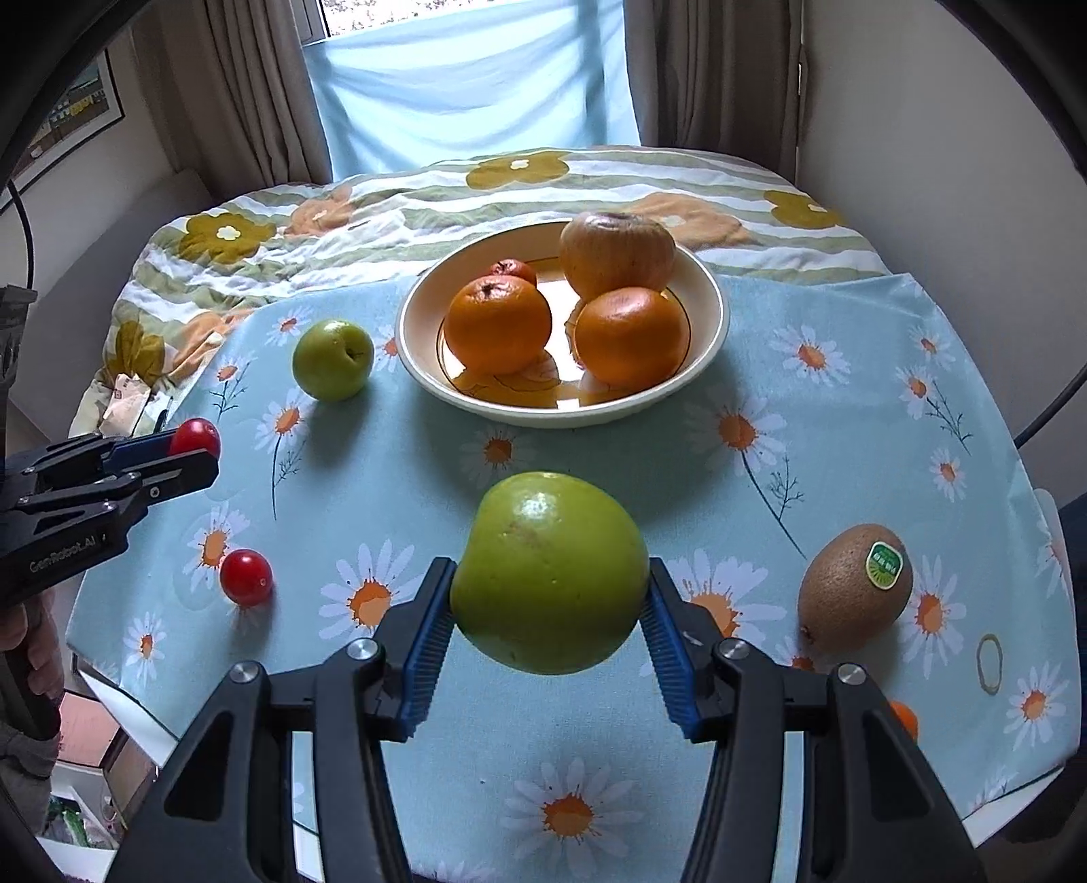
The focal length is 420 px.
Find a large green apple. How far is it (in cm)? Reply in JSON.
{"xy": [552, 574], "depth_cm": 8.6}
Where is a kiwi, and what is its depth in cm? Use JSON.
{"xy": [854, 589], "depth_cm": 12.6}
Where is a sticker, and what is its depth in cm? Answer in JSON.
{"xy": [884, 562], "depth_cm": 12.6}
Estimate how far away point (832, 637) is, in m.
0.128
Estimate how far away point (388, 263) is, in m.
0.706
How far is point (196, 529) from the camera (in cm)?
21.3
